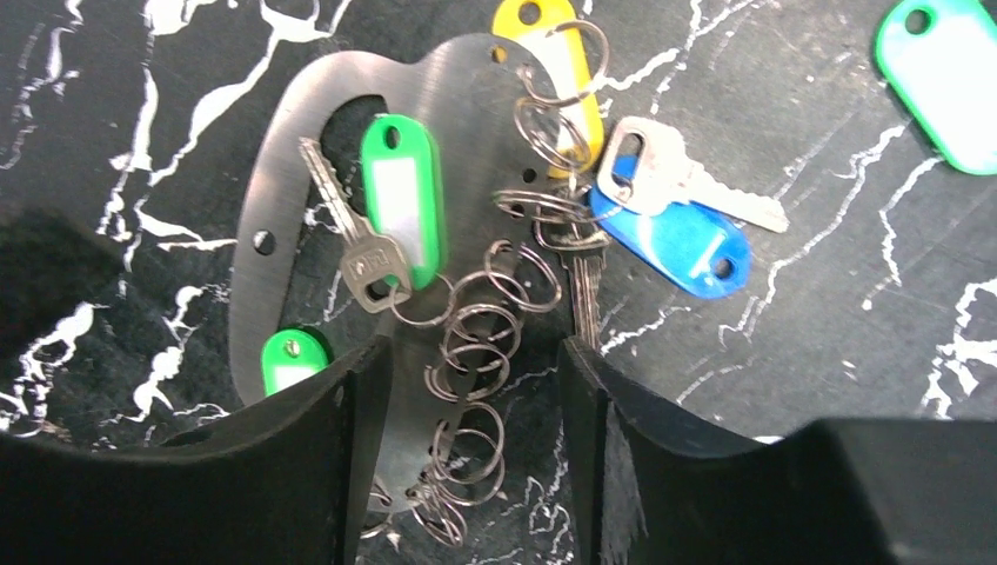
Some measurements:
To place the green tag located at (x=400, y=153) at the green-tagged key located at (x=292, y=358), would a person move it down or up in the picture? Down.
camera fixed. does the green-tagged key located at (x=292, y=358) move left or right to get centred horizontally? Right.
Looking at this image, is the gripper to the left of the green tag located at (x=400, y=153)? Nope.
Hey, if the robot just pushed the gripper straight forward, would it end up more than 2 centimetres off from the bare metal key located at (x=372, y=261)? Yep.
